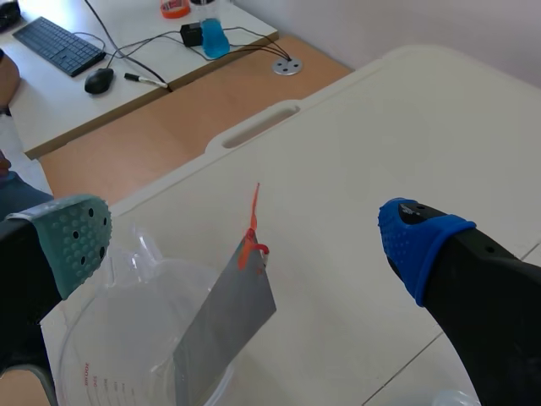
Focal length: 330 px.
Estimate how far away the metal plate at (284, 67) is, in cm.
80.3
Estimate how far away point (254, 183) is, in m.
0.33
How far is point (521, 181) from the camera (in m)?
0.30
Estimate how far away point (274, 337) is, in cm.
24.6
